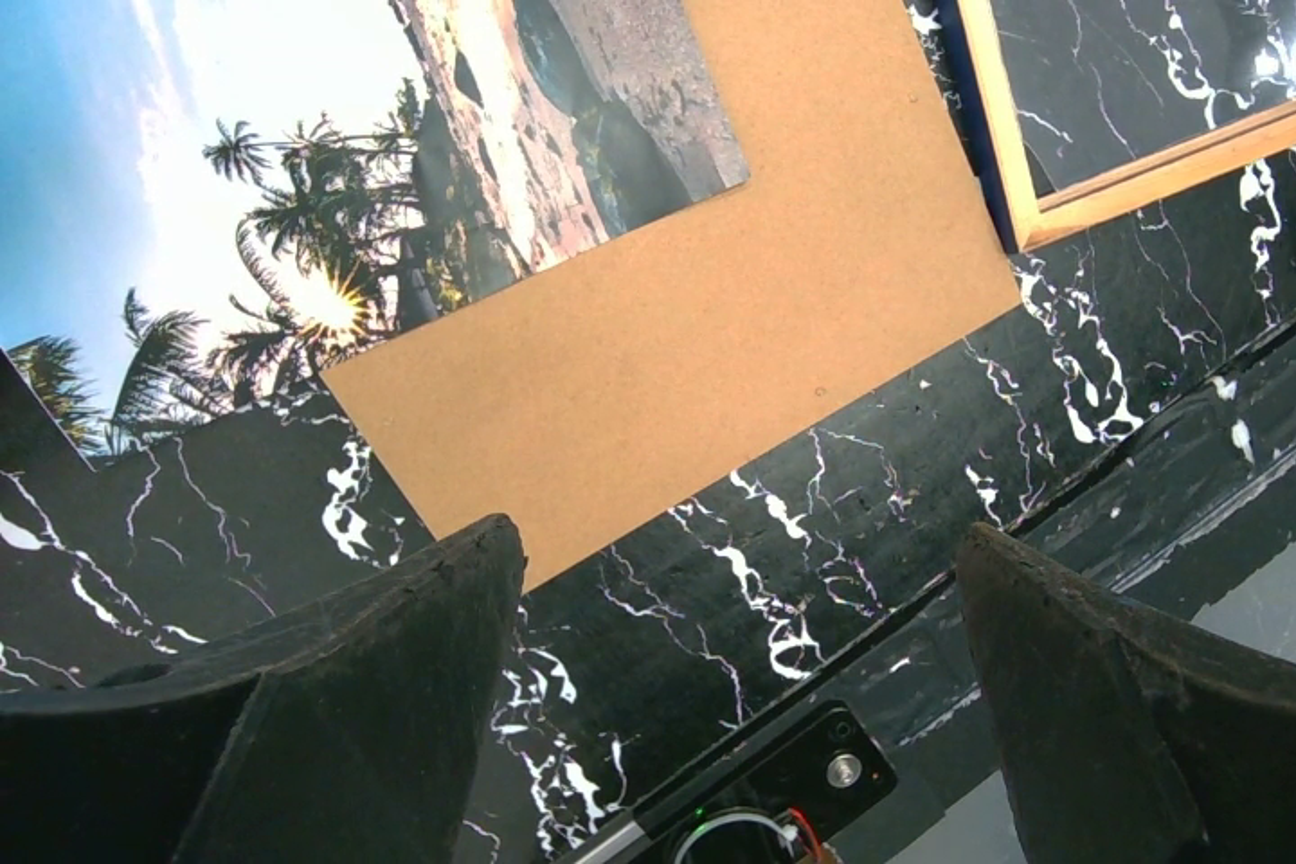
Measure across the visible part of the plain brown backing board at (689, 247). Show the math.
True size ≈ 30.2 cm
Opposite edges: (365, 438), (941, 100)
Size in pixels = √((941 − 365)² + (438 − 100)²) = 668 px
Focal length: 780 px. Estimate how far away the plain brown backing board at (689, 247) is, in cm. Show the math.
Depth = focal length × true size ÷ size in pixels = 780 × 30.2 ÷ 668 = 35.3 cm
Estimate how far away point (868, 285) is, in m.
0.373
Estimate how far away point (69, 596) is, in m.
0.324
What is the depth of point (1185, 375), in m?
0.431
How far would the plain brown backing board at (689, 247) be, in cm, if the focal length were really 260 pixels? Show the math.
Depth = focal length × true size ÷ size in pixels = 260 × 30.2 ÷ 668 = 11.8 cm
